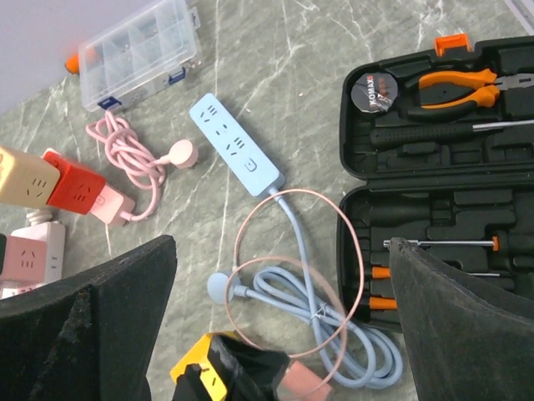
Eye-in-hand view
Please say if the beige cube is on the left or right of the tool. left
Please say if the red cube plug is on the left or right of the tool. left
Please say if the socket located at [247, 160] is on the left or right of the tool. left
